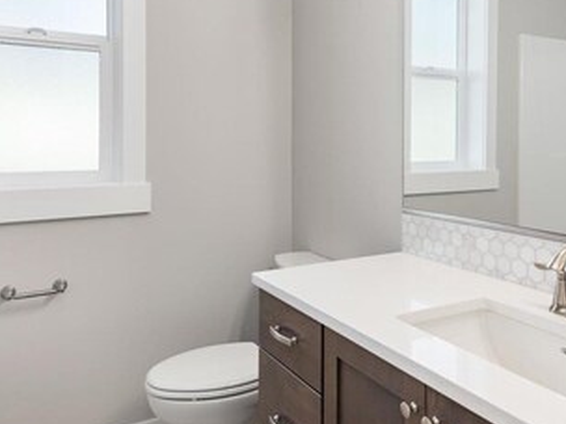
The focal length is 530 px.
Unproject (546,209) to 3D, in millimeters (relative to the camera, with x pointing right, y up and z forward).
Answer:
(673, 9, 1313)

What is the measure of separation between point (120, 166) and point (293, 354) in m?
1.18

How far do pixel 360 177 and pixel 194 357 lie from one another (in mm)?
888

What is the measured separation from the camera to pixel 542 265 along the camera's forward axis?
1.18 meters

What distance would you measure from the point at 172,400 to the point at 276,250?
0.89 m

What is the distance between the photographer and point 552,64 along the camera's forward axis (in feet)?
4.23

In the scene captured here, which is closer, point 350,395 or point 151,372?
point 350,395

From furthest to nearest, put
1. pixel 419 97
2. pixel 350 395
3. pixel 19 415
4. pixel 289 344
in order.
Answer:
pixel 19 415 > pixel 419 97 > pixel 289 344 > pixel 350 395

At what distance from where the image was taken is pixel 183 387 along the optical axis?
1789 mm

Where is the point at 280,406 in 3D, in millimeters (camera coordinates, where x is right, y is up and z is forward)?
(0, -486, 1412)

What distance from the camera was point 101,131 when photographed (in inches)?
86.5

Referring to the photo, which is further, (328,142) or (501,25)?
(328,142)

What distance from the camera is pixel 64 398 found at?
7.03ft

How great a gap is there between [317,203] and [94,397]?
1143 mm

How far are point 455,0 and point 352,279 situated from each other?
2.93 feet

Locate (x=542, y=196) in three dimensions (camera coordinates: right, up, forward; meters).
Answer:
(0.67, 0.04, 1.33)

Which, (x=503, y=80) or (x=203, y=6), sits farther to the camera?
(x=203, y=6)

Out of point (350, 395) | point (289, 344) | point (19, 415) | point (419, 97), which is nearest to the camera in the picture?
point (350, 395)

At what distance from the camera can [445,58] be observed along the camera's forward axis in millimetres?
1597

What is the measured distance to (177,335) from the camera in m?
2.32

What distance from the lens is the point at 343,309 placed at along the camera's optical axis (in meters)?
1.20

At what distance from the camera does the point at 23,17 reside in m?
2.04

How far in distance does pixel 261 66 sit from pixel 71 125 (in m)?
0.83
